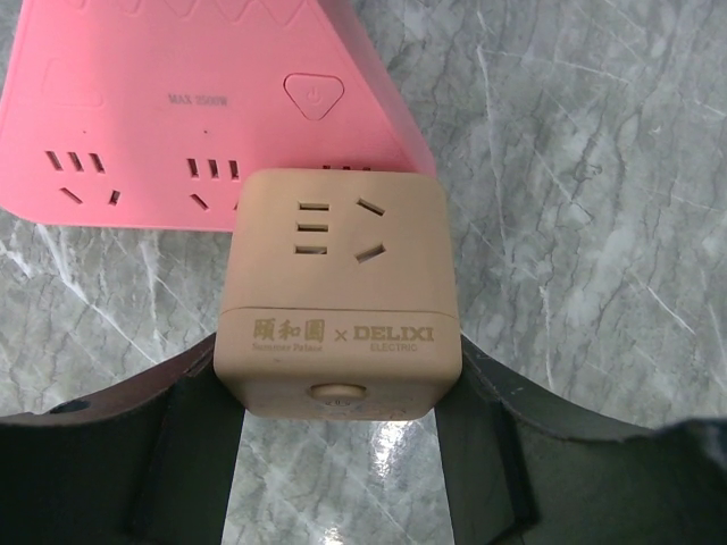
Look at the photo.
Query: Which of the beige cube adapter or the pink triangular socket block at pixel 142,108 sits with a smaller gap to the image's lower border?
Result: the beige cube adapter
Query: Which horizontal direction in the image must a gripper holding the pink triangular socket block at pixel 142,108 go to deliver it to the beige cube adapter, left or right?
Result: right
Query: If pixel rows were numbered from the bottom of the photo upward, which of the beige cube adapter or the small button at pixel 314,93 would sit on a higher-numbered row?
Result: the small button
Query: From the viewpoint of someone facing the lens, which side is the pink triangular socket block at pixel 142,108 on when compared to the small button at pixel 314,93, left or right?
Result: right
